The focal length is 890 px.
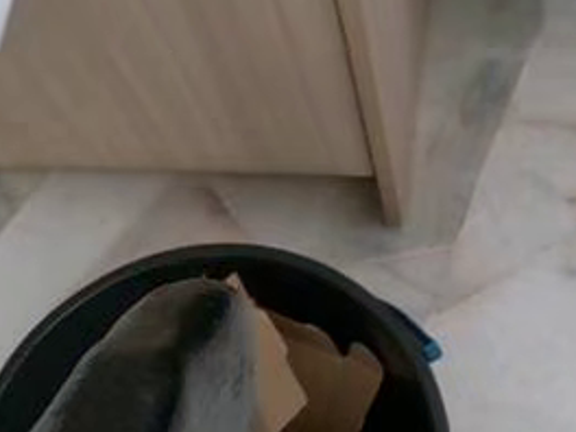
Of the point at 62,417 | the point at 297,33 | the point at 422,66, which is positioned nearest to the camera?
the point at 62,417

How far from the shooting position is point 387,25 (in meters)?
0.665

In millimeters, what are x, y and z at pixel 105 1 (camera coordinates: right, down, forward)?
(-121, -142, 620)

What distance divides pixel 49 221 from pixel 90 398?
0.907 metres

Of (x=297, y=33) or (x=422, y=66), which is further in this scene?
(x=422, y=66)

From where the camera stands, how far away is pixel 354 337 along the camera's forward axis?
22.63 inches

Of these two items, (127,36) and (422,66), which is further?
(422,66)

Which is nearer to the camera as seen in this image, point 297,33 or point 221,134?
point 297,33

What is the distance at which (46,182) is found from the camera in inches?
38.25

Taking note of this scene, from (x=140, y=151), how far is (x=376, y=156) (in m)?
0.215

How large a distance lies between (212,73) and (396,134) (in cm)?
17.2

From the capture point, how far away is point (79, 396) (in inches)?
2.81

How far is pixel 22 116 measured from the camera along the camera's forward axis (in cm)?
78.8

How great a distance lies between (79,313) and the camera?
0.565 meters

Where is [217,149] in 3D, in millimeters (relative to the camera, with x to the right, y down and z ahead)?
(-61, -57, 790)

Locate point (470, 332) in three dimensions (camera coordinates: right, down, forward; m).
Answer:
(0.166, 0.107, 0.802)

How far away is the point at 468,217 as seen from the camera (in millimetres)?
858

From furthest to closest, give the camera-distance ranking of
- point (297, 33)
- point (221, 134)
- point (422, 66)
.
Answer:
point (422, 66)
point (221, 134)
point (297, 33)

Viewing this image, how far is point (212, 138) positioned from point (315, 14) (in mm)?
206

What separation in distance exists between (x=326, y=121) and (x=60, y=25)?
0.683 ft

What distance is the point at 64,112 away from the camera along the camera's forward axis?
0.772 metres

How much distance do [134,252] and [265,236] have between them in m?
0.134

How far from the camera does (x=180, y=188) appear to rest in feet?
3.065
